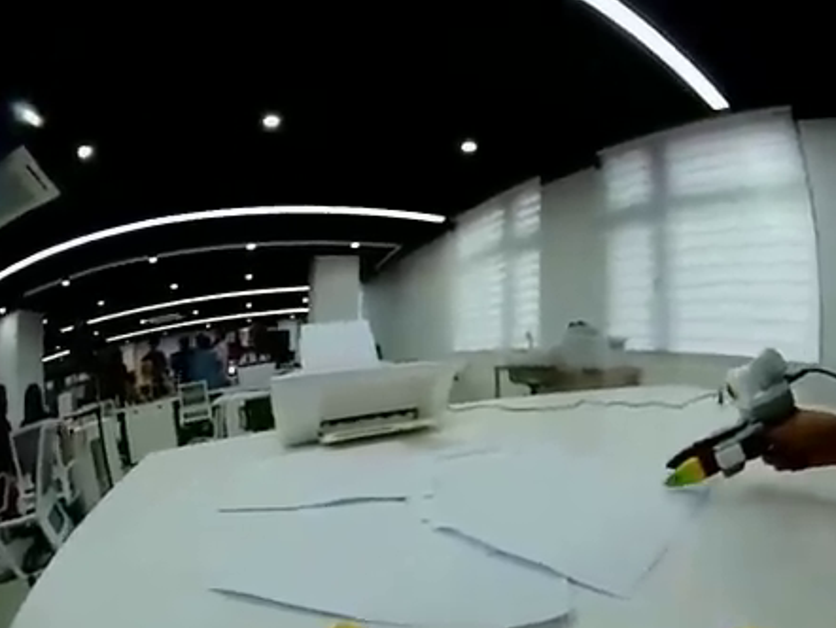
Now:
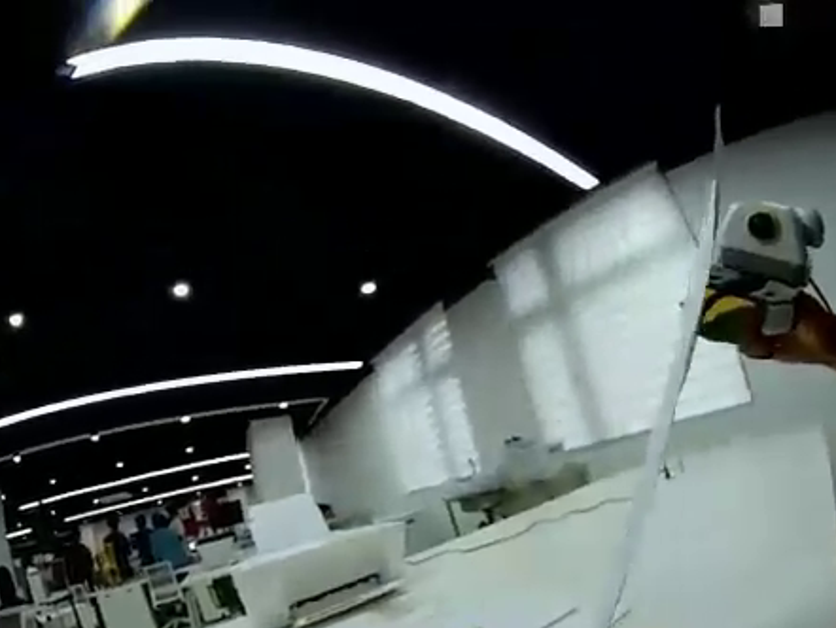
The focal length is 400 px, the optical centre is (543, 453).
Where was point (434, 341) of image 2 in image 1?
[522, 212]
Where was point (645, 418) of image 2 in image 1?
[712, 341]
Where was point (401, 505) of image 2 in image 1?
[451, 360]
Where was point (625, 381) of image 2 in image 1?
[703, 301]
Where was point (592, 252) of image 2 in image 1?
[705, 170]
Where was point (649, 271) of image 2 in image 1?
[757, 206]
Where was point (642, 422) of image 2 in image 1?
[707, 344]
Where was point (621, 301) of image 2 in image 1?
[721, 225]
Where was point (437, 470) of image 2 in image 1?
[494, 336]
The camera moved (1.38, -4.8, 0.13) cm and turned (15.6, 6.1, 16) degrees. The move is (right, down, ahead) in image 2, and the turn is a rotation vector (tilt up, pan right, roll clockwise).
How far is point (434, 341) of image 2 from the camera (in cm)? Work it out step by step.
Same point in image 1: (522, 212)
Lens distortion: too large to triangulate
Depth ≈ 392.2 cm
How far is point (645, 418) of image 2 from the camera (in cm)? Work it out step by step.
Same point in image 1: (712, 341)
Lens distortion: too large to triangulate
Depth ≈ 261.3 cm
